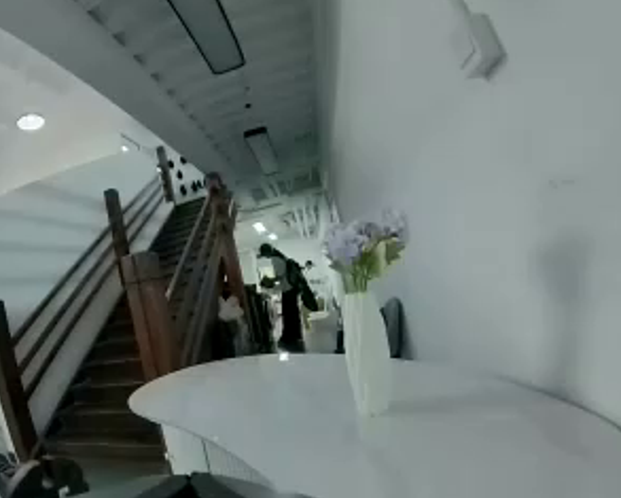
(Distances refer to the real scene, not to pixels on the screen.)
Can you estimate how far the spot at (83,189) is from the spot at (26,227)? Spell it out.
One hundred sixteen centimetres.

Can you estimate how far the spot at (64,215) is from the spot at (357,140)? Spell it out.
Two hundred eighty-eight centimetres.

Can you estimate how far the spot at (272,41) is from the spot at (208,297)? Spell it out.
Two hundred seven centimetres.

